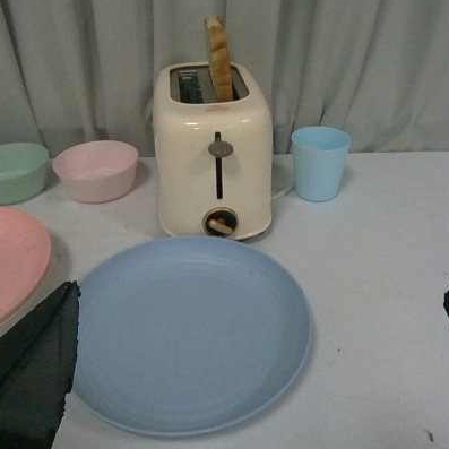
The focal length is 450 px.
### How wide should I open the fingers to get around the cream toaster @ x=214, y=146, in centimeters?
About 12.5 centimeters.

